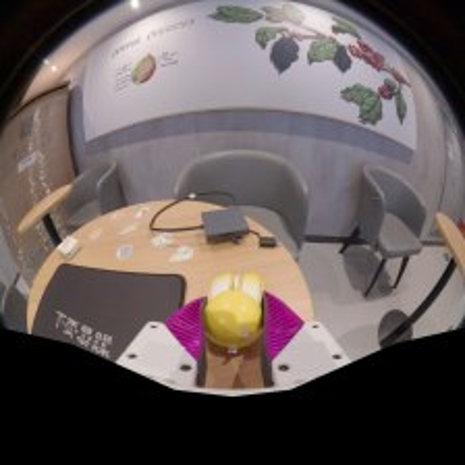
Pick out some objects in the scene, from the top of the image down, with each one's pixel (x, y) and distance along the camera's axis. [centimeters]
- gray chair: [266, 187]; 103.3 cm
- gray chair: [98, 192]; 103.9 cm
- sticker: [127, 229]; 35.0 cm
- sticker: [165, 239]; 31.9 cm
- sticker: [125, 250]; 29.4 cm
- sticker: [183, 254]; 28.7 cm

